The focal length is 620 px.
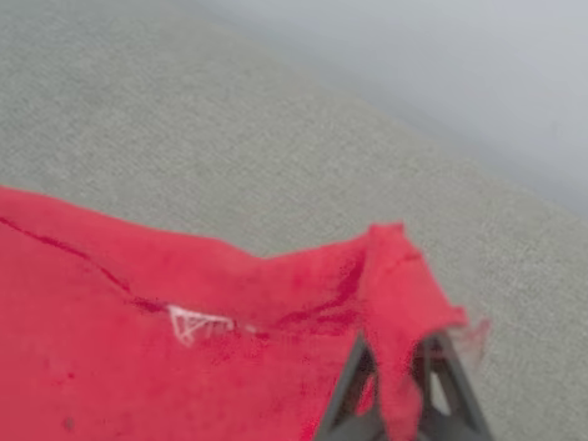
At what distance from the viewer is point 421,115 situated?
1.866ft

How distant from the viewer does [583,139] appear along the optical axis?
0.463 metres

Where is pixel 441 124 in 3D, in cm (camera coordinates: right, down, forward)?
(13.4, -8.8, 55.8)

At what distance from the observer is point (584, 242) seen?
33.6 cm

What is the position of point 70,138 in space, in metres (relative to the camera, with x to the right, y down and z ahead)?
(-0.127, -0.046, 0.385)

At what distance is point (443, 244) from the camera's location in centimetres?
32.6

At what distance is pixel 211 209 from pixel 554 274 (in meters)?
0.190

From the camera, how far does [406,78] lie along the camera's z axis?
55.6 centimetres

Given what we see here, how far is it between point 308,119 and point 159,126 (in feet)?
0.299

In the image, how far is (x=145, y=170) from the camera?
0.367m

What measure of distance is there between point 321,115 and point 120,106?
0.123 metres

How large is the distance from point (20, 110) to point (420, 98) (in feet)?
1.048

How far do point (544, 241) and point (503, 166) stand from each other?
0.700ft

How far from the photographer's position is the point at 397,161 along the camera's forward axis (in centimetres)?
38.1

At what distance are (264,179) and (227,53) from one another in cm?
14.0

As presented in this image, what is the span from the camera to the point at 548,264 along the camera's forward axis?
320mm

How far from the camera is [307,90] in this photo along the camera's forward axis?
1.427 ft

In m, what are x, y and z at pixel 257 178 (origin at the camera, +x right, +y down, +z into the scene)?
(-0.020, -0.024, 0.362)
